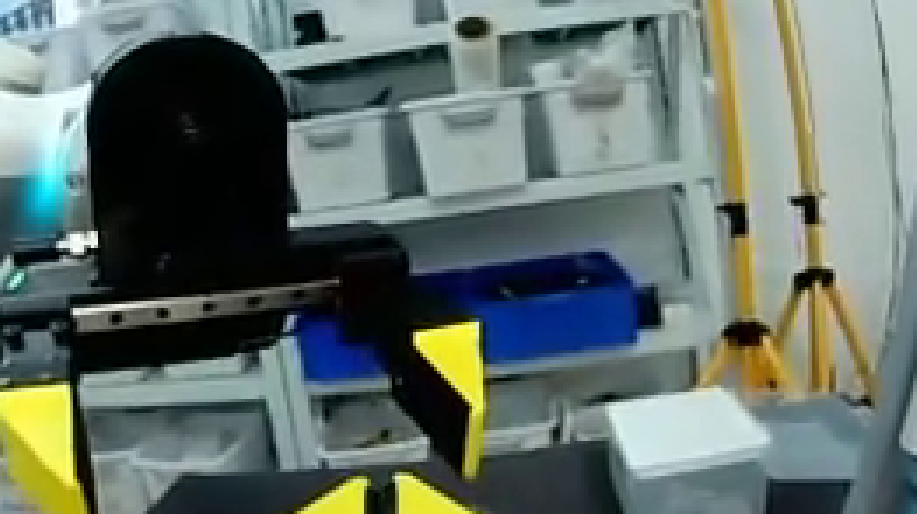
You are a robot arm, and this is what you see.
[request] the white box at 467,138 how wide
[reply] I'd estimate 9.7 in.
